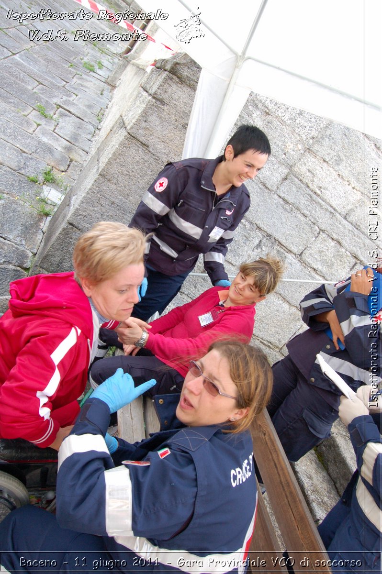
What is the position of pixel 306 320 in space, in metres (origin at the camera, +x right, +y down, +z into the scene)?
(0.74, 0.21, 2.37)

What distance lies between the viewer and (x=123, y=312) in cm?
167

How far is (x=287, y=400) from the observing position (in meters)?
2.39

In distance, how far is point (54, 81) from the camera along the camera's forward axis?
6.67 metres

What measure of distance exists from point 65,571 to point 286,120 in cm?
344

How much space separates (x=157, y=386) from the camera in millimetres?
2158

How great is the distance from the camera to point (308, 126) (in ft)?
11.0

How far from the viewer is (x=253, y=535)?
1.75 metres

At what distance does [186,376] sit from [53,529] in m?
0.76

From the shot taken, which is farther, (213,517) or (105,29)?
(105,29)

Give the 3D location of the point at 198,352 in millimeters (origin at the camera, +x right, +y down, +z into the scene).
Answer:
(45, 370, 2109)

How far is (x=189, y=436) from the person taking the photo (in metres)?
1.31

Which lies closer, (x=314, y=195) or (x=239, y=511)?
(x=239, y=511)

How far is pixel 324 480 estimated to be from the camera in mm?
2934

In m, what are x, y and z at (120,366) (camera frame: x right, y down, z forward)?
(-0.42, 0.47, 2.23)

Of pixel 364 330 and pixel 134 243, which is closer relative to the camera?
pixel 134 243

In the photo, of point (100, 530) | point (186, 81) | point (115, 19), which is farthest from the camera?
point (115, 19)

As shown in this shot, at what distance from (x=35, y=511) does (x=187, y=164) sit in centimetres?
200

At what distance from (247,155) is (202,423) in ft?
5.25

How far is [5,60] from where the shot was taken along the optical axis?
6055 mm

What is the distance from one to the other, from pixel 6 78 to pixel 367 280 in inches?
240

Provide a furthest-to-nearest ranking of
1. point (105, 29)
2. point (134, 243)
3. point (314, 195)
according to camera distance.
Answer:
point (105, 29) > point (314, 195) > point (134, 243)

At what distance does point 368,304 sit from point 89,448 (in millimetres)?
1613
